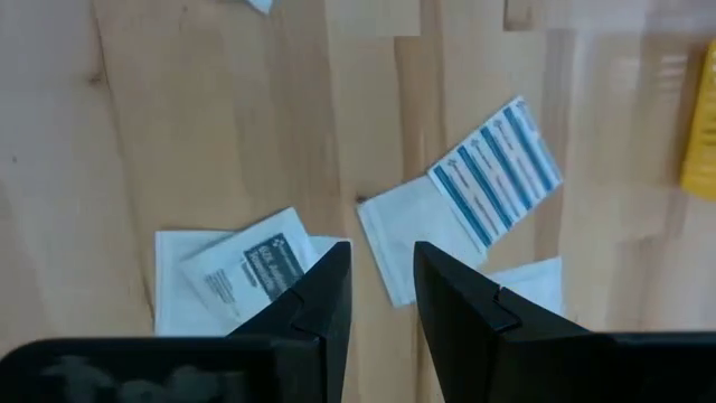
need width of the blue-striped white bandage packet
Around 0.063 m, I'd say.

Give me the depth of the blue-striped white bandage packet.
Estimated at 0.196 m.

